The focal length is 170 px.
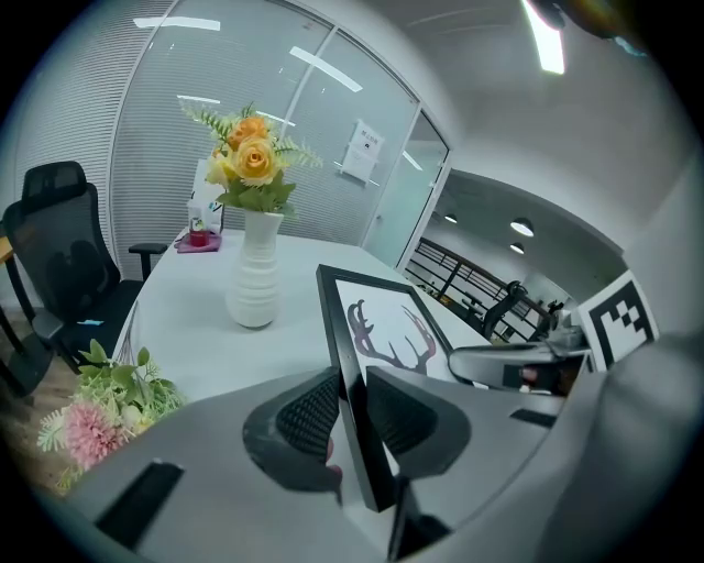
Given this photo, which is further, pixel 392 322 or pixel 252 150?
pixel 392 322

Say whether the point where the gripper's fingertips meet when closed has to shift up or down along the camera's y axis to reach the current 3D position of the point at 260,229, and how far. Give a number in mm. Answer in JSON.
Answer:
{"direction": "up", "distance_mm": 125}

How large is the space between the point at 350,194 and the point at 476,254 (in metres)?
5.292

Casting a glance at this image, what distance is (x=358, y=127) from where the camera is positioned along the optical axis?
1.102 metres

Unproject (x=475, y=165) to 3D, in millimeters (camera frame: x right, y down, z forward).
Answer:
(1764, -1660, 1745)

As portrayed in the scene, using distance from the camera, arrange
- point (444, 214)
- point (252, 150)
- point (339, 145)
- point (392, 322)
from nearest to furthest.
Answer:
point (252, 150) < point (392, 322) < point (339, 145) < point (444, 214)

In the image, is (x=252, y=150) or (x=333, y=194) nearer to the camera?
(x=252, y=150)

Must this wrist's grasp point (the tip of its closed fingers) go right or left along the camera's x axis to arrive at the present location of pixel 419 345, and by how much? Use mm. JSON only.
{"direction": "right", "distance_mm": 63}

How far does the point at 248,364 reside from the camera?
214 millimetres

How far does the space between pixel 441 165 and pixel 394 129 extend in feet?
3.736

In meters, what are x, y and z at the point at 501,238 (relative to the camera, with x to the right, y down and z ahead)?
(4.721, -1.384, 4.118)

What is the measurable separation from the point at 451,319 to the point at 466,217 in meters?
6.007

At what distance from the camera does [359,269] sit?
29.05 inches

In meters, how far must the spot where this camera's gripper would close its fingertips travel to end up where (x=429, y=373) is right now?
0.078

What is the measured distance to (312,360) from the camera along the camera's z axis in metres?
0.267

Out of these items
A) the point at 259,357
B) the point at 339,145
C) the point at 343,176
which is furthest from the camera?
the point at 343,176

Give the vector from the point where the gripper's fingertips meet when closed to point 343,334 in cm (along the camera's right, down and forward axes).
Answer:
(-1.4, -1.3, 1.2)

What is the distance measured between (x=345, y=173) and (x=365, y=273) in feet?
3.539

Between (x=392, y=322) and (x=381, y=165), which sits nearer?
(x=392, y=322)

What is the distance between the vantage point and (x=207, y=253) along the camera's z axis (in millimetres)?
421

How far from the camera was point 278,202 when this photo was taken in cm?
21.1

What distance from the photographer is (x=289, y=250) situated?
2.191 ft

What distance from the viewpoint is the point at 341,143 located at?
1.124m

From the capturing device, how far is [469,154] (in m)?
1.783

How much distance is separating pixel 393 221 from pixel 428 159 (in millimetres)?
991

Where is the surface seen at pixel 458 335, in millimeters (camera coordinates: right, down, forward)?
(375, 192, 512)

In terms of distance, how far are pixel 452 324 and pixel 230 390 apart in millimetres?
689
